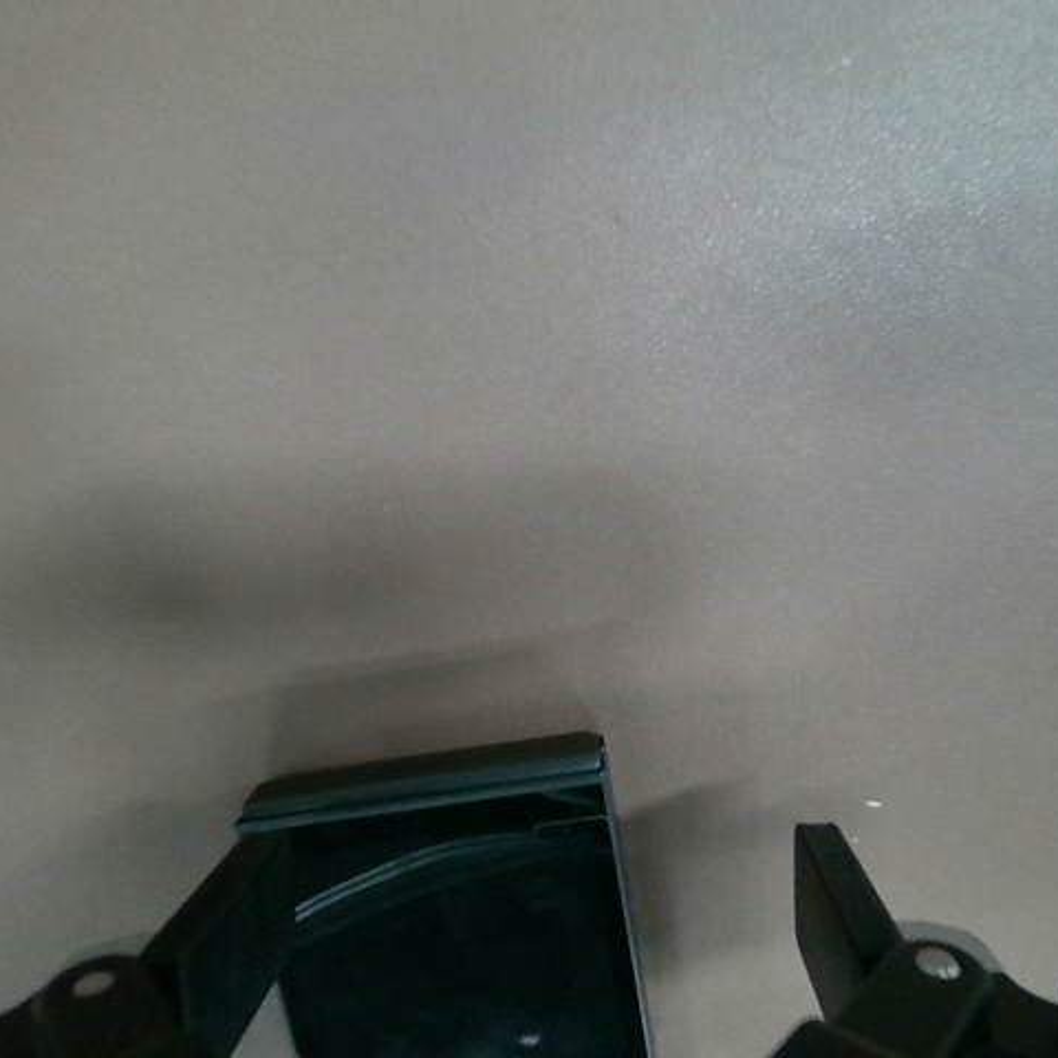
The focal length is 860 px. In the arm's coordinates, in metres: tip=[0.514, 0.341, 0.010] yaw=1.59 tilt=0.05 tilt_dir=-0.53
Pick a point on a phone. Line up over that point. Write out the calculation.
Phone: pixel (452, 913)
Where the gripper would land: (545, 834)
Offset right in the image ≈ -0.018 m
Offset up in the image ≈ -0.018 m
Image right, in the arm's axes = (cos(yaw), sin(yaw)) = (cos(1.59), sin(1.59)) = (-0.019, 1.000)
Image up, in the arm's axes = (-sin(yaw), cos(yaw)) = (-1.000, -0.019)
Move = offset right · image right + offset up · image up = -0.018 · (-0.019, 1.000) + (-0.018) · (-1.000, -0.019) = (0.018, -0.018) m
New position = tip + move = (0.514, 0.341) + (0.018, -0.018) = (0.532, 0.323) m
Length of the move = √(0.018² + (-0.018)²) = 0.025 m
Lined up before the move (within 0.02 m)? 0.025 ≥ 0.02, so no
